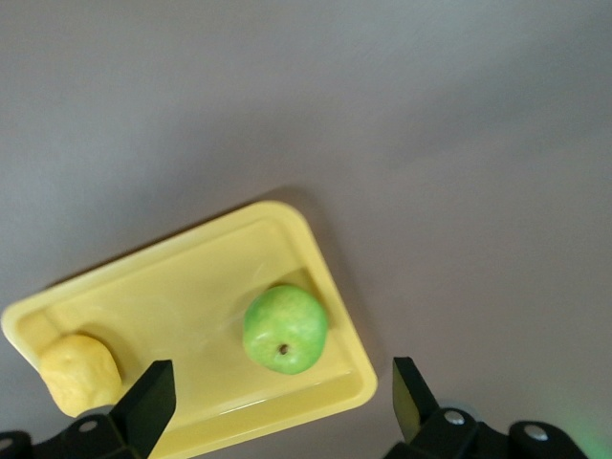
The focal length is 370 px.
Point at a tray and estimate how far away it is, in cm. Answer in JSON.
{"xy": [288, 215], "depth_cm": 32.2}
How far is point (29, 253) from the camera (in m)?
0.37
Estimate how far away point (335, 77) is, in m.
0.30
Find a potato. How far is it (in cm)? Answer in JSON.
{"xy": [79, 373], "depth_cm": 36.5}
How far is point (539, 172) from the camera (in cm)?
33.8
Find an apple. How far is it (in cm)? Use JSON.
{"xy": [286, 328], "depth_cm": 32.3}
